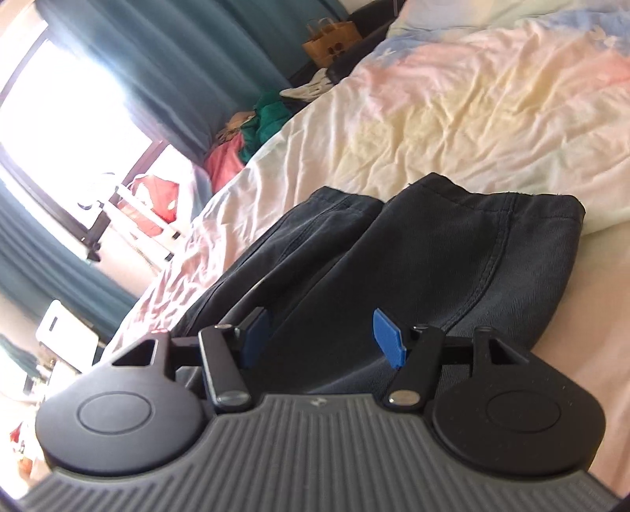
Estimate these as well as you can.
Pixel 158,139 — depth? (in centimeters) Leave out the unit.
148.6
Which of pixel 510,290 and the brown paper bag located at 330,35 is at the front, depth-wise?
pixel 510,290
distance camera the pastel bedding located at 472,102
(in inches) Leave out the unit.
13.9
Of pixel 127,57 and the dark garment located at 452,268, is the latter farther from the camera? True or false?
False
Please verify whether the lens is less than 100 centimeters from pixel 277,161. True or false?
True
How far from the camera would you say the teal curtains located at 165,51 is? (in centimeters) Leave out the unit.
115.6
